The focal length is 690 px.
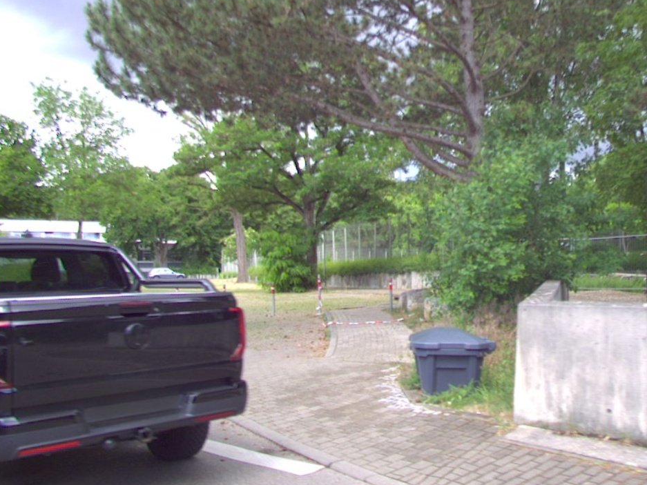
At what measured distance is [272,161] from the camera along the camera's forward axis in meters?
33.6

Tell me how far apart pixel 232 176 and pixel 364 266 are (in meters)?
9.11

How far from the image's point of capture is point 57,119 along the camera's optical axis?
137 feet

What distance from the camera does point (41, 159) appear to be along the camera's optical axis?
4024 centimetres

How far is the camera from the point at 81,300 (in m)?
3.62

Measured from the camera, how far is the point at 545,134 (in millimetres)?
10513

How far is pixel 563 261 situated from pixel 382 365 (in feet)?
13.4

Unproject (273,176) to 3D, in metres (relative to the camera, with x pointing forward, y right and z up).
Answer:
(34.87, -2.39, 3.16)

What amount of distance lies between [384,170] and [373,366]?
929 inches

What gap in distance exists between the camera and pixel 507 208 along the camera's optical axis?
31.9 ft

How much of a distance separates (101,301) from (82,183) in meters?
37.3

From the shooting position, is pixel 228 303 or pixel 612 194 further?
pixel 612 194

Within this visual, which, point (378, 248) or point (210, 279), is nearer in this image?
point (210, 279)

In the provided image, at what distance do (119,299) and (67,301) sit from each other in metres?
0.25

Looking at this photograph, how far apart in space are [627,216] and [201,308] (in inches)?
405

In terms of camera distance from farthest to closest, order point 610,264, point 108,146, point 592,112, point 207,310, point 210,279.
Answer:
point 108,146
point 592,112
point 610,264
point 210,279
point 207,310

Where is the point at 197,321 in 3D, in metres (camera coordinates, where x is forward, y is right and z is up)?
(4.18, -0.73, -0.46)

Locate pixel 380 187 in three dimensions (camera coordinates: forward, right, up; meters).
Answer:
(31.66, 2.67, 2.45)

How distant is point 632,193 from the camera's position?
15.2 metres

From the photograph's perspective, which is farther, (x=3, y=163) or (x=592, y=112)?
(x=3, y=163)

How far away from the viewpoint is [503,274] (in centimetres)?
964

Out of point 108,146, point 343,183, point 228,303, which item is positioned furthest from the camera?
point 108,146

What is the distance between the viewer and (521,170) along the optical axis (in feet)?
32.6
